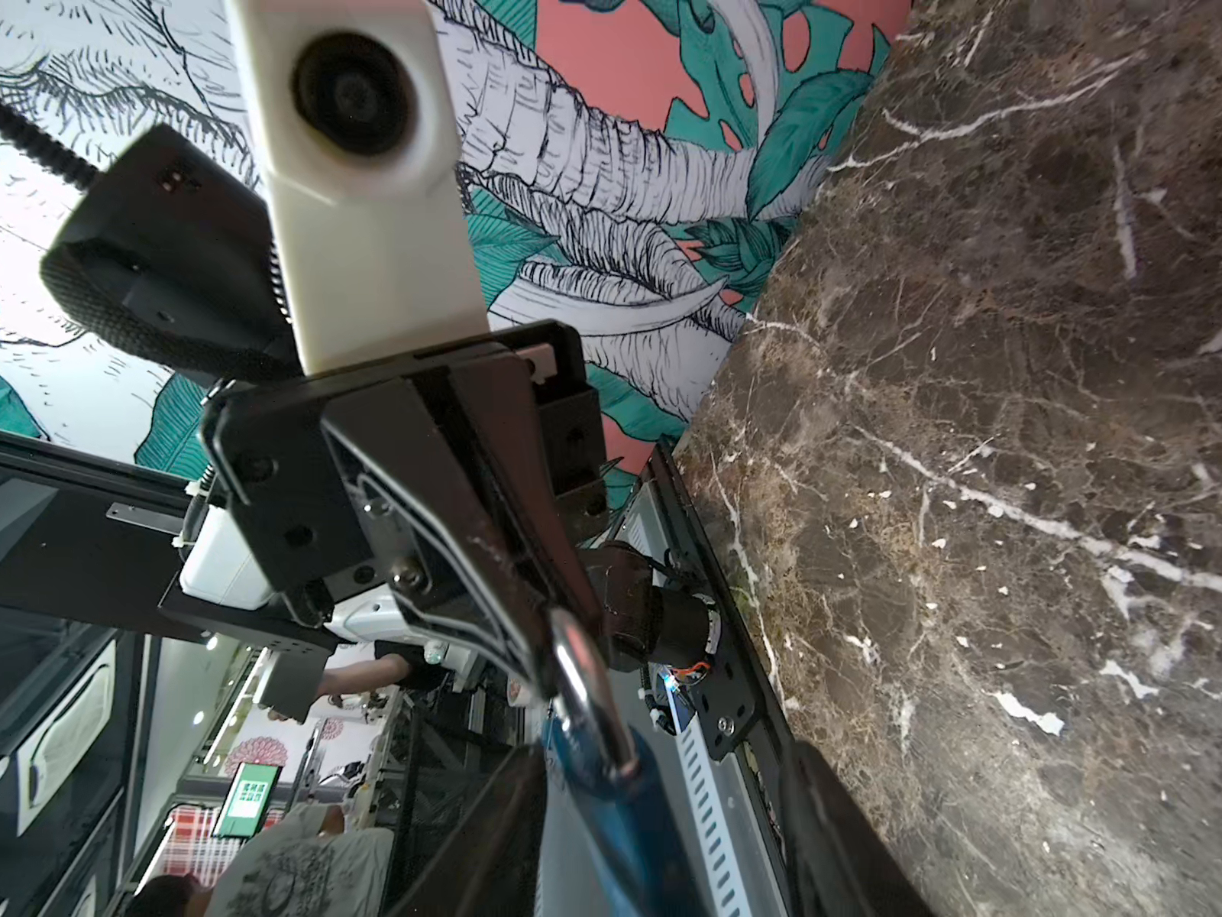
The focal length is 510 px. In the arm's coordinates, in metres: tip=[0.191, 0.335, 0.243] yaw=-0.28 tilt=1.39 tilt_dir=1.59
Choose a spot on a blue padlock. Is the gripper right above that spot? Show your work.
Blue padlock: at (627, 792)
Spot straight below the gripper: (652, 769)
Offset right in the image ≈ 0.007 m (measured in the arm's xy plane; from this camera angle, the point appears left of the landing spot)
Offset up in the image ≈ -0.006 m
Image right, in the arm's axes = (cos(yaw), sin(yaw)) = (cos(-0.28), sin(-0.28)) = (0.961, -0.276)
Image up, in the arm's axes = (-sin(yaw), cos(yaw)) = (0.276, 0.961)
Move = offset right × image right + offset up × image up = 0.007 × (0.961, -0.276) + (-0.006) × (0.276, 0.961) = (0.005, -0.008) m
Target = tip + move = (0.191, 0.335) + (0.005, -0.008) = (0.196, 0.327) m
Distance to move = √(0.005² + (-0.008)²) = 0.009 m
Lined up (within 0.02 m)? 0.009 < 0.02, so yes
